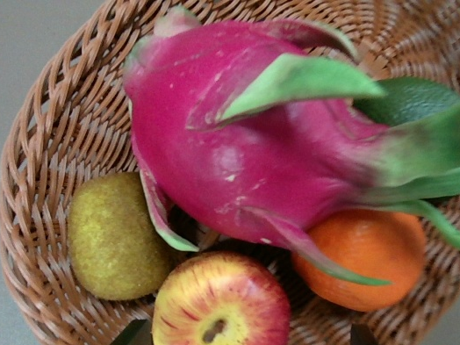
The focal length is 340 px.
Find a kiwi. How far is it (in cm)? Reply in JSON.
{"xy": [122, 261], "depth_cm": 16.5}
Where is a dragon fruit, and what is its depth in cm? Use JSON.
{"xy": [248, 135], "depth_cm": 12.8}
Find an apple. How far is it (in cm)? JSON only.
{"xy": [221, 316], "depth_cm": 16.3}
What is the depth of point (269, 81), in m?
0.123
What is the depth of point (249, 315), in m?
0.164
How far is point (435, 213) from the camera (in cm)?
15.3
